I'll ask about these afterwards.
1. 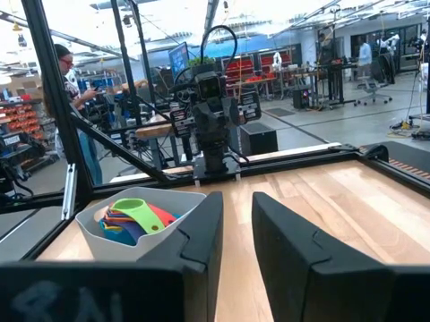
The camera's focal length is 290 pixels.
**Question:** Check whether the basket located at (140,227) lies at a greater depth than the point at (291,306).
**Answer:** yes

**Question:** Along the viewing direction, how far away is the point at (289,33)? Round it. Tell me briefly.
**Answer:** Approximately 18 feet.

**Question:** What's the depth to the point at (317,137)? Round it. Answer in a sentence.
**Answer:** I'd estimate 13 feet.

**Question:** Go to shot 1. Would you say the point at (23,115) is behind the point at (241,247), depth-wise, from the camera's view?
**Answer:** yes

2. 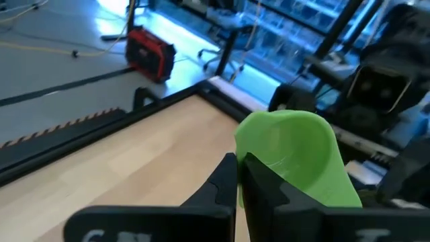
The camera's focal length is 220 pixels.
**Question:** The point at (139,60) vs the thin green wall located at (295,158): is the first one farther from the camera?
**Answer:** yes

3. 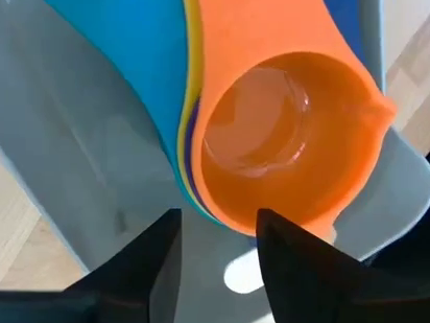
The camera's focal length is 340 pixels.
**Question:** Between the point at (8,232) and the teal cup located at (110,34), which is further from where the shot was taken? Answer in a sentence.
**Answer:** My answer is the point at (8,232).

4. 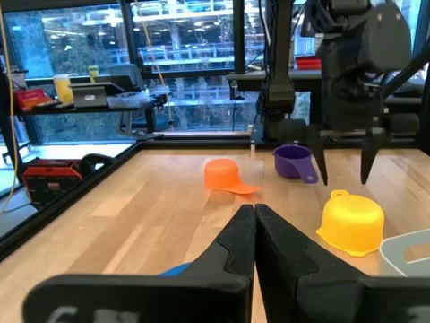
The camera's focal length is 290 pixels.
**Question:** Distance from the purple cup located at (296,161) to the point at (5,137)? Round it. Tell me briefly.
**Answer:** Straight line: 10 feet.

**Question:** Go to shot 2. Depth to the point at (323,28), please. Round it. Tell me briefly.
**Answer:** Roughly 9 feet.

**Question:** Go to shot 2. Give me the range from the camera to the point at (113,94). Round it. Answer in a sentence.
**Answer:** That's 6 feet.

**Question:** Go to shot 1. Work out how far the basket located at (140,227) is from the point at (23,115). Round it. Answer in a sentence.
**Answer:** That's roughly 16 feet.

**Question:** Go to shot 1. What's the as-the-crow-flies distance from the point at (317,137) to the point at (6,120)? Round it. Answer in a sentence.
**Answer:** I get 15 feet.

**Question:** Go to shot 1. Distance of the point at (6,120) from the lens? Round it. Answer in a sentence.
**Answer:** I'd say 14 feet.

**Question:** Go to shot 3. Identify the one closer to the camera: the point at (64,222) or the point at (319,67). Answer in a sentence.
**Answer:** The point at (64,222) is in front.

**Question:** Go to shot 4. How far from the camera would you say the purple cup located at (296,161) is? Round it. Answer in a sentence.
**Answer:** I'd estimate 2 feet.

